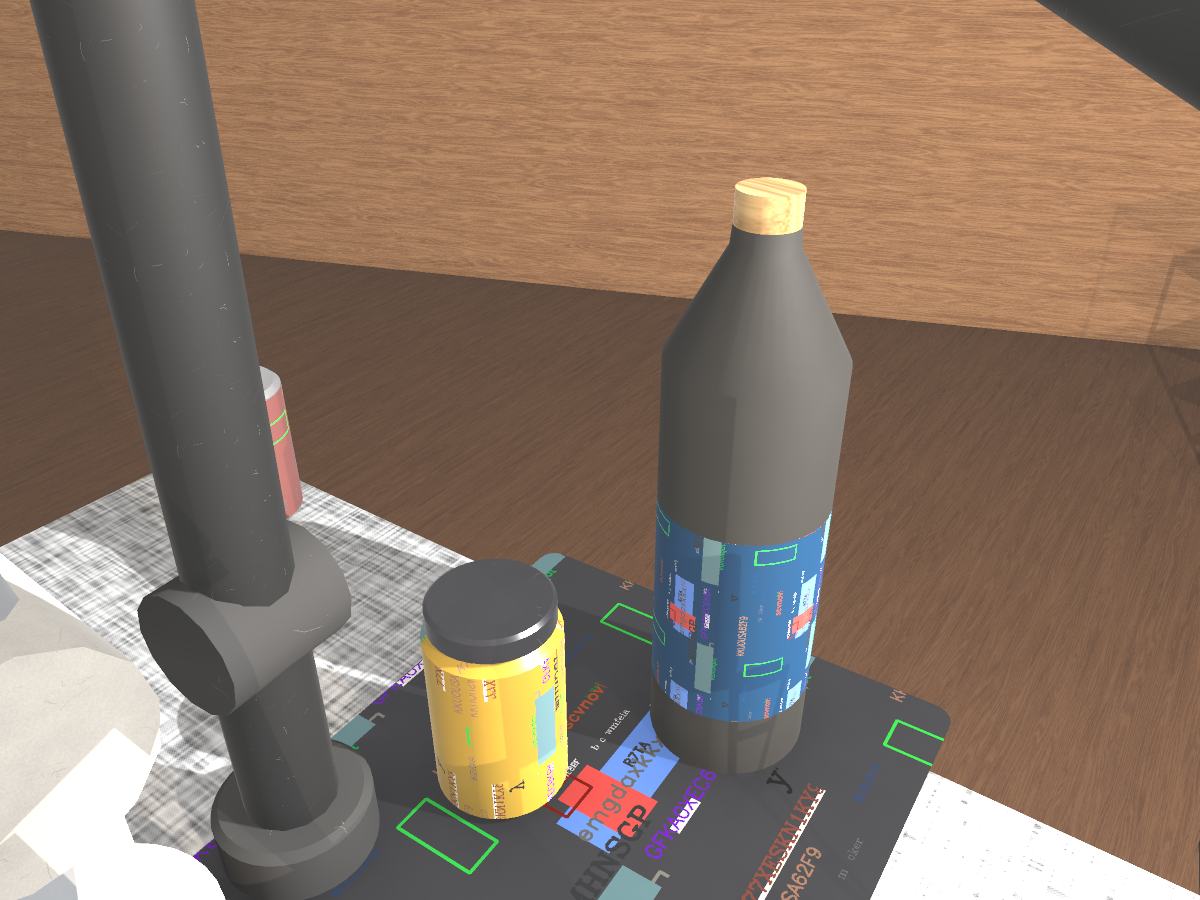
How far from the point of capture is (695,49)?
8.311 ft

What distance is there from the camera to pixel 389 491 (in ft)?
6.54

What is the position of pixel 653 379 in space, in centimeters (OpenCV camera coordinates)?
(13.4, -17.6, 242.6)

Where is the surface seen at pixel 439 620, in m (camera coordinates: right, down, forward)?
(-0.076, 0.080, 0.457)

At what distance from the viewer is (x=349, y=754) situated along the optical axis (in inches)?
19.74

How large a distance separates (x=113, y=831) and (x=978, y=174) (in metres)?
2.57

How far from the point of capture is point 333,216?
10.069ft

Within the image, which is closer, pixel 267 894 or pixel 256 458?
pixel 256 458

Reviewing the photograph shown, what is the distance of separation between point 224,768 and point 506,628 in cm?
20.8

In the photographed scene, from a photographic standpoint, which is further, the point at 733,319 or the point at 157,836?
the point at 157,836

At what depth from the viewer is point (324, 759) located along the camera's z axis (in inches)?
18.16

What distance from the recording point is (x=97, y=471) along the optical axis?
2.06 metres

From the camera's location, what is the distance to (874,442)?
84.89 inches

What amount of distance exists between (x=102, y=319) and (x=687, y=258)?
1.68m

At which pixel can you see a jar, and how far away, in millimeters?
(496, 687), 454 millimeters

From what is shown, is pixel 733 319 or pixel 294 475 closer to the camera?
pixel 733 319

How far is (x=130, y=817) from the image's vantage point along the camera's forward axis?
20.10 inches

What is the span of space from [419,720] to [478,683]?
134 millimetres
